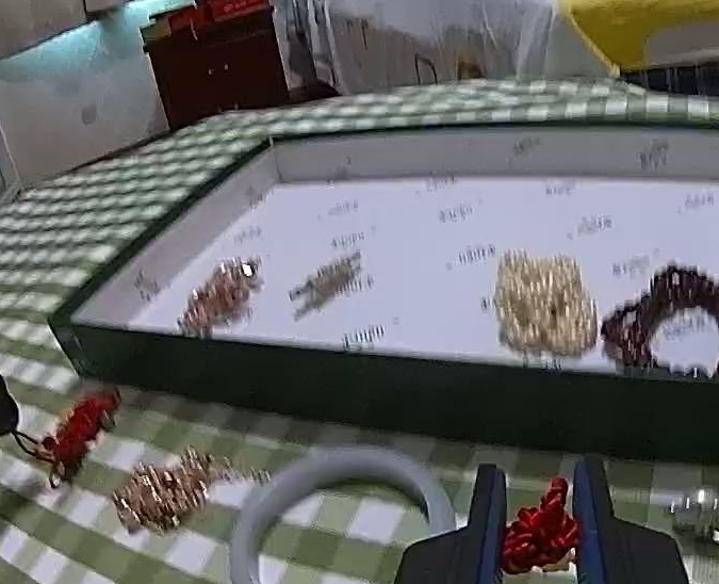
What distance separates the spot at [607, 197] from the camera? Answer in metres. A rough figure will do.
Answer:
0.33
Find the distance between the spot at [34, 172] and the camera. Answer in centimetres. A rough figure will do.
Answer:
255
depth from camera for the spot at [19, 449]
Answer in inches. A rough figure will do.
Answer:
11
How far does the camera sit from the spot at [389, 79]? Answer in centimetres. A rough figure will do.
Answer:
121
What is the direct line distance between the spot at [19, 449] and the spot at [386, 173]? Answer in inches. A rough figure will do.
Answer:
11
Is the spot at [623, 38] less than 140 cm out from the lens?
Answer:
Yes
